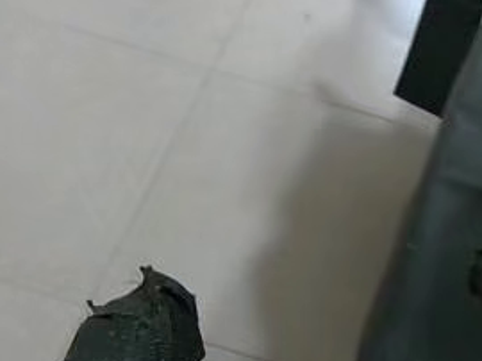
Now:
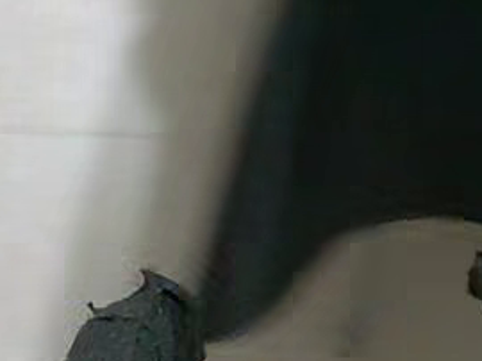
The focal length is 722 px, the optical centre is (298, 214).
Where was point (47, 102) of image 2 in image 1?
hidden
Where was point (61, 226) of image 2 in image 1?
out of view
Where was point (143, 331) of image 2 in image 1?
on the gripper
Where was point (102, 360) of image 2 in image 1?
on the gripper
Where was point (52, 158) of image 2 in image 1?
hidden
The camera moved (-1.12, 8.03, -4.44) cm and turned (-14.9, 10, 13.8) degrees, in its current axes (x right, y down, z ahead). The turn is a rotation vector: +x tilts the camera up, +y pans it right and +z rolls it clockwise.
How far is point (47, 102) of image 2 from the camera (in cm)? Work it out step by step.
Same point in image 1: hidden, so can't triangulate
Estimated depth ≈ 93.2 cm
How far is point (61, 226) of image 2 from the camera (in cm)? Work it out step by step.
Same point in image 1: out of view, so can't triangulate
Estimated depth ≈ 87.0 cm
